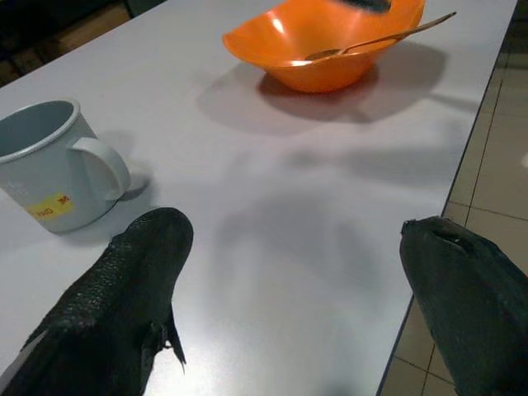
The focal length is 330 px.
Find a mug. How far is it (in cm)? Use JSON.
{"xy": [59, 172], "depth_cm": 21.6}
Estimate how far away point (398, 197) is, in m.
0.235
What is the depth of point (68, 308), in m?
0.057
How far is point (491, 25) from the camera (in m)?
0.362
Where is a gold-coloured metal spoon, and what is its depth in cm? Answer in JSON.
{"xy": [398, 36], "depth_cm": 27.6}
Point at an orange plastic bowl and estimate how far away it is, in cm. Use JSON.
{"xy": [274, 41], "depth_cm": 37.1}
